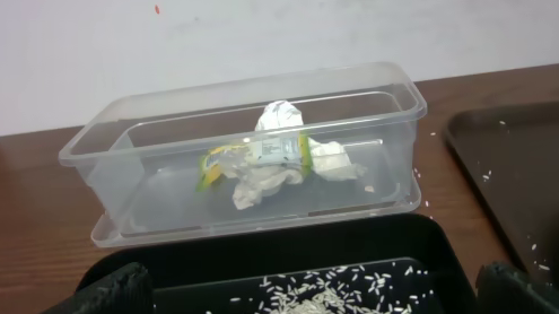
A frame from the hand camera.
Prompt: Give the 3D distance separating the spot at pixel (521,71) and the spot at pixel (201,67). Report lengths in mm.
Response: The distance is about 522 millimetres.

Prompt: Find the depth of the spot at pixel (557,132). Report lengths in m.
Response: Its depth is about 0.400 metres.

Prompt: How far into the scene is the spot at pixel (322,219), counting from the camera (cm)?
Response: Its depth is about 34.9 centimetres.

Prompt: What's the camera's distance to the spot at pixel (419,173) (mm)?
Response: Depth: 387 millimetres.

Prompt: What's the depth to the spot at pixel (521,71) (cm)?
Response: Somewhere near 56.5 centimetres.

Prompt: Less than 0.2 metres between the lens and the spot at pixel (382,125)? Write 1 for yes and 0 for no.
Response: 0

